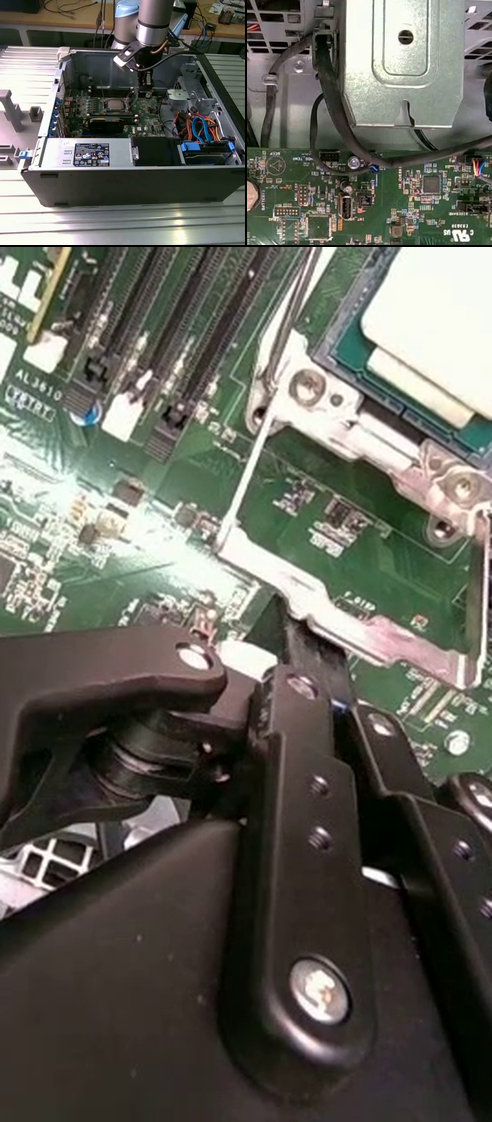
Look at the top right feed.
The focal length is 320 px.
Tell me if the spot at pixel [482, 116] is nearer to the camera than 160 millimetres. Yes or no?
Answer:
no
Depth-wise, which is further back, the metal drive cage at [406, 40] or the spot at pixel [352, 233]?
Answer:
The spot at pixel [352, 233] lies farther out.
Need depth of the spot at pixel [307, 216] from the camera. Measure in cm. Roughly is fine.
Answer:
The camera is 20 centimetres from the spot at pixel [307, 216].
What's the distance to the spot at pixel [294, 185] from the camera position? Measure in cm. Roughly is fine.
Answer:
Maybe 20 centimetres.
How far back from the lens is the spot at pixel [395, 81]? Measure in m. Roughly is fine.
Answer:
The camera is 0.13 metres from the spot at pixel [395, 81].
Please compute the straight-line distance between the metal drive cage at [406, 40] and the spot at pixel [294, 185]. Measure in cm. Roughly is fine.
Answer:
About 11 centimetres apart.
